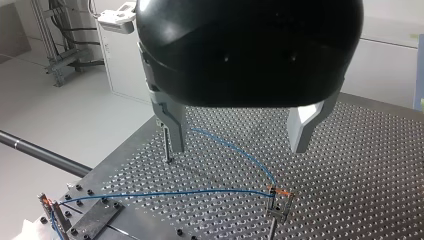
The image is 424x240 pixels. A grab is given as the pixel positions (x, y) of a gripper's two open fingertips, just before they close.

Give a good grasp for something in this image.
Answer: [[255, 201], [301, 215]]

